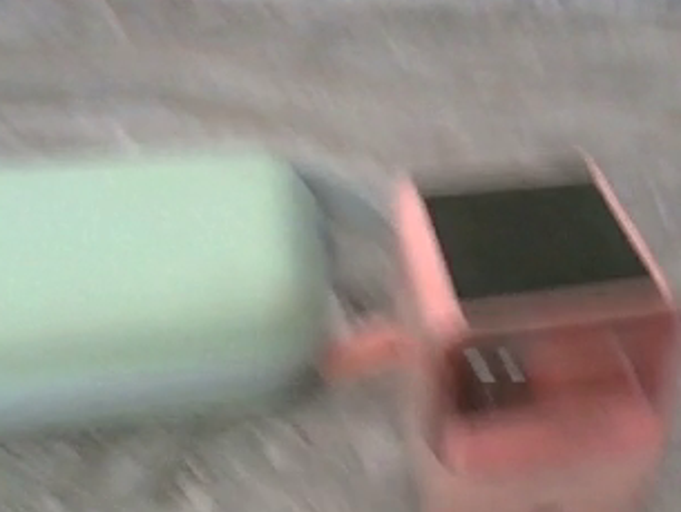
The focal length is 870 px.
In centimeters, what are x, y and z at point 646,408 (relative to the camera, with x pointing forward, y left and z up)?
(18.9, -6.9, -3.4)

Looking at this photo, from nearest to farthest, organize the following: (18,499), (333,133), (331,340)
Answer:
(18,499) < (331,340) < (333,133)

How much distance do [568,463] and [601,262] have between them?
0.045 m

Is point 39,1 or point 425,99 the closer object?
point 425,99

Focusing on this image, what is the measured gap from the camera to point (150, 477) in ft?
0.785

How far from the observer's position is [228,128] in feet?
1.188

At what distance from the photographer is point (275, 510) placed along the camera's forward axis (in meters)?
0.230

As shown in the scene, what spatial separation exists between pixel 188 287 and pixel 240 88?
0.175 meters

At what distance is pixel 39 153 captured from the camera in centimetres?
35.0

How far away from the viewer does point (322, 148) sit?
0.351 metres

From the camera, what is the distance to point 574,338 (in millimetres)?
175

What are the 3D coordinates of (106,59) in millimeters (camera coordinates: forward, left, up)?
(404, 101, 86)

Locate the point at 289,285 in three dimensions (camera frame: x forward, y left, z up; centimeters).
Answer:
(23.3, 1.3, -0.8)

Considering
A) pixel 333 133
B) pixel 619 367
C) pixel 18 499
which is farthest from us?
pixel 333 133

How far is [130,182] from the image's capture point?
0.839 feet

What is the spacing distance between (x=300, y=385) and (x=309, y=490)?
1.34 inches

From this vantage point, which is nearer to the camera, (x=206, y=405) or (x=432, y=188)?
(x=432, y=188)

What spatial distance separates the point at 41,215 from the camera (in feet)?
0.806

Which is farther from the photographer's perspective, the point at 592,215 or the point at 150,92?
the point at 150,92

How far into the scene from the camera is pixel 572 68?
39.7 cm

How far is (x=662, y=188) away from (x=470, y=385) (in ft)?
0.607

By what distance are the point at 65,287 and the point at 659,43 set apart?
1.021 ft

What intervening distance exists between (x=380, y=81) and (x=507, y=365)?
234mm
